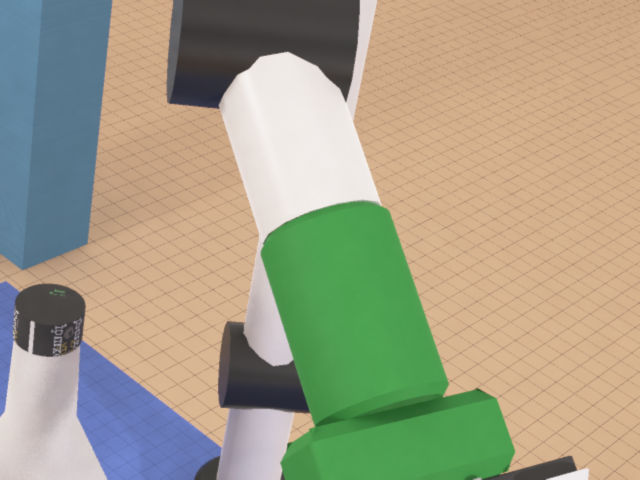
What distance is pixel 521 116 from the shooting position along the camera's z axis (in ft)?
9.813

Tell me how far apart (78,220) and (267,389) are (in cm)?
146.8

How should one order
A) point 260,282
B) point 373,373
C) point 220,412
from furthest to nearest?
point 220,412 → point 260,282 → point 373,373

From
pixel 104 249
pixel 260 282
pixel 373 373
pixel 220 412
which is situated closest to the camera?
pixel 373 373

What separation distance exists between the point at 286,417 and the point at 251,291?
3.55 inches

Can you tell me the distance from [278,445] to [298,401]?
45 millimetres

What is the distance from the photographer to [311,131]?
0.453m

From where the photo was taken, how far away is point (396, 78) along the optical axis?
9.970 feet

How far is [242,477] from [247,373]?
0.287 ft

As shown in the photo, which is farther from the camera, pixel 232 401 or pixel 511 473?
pixel 232 401

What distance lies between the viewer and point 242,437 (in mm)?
890

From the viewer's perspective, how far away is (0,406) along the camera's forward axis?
1.008m

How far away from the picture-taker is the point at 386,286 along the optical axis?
1.441 ft

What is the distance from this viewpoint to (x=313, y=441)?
42.0 centimetres

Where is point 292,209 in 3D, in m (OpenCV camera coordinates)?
(-0.009, -0.009, 0.448)

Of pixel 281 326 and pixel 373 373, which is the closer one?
pixel 373 373

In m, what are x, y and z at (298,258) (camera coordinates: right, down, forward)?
(-0.007, 0.006, 0.442)

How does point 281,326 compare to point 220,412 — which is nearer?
point 281,326

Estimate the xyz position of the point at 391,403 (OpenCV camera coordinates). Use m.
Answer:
(0.021, 0.049, 0.429)

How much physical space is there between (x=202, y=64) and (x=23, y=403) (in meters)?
0.233

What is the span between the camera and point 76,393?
2.108ft

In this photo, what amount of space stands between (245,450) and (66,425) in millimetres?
263

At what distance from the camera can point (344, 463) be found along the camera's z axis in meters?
0.421
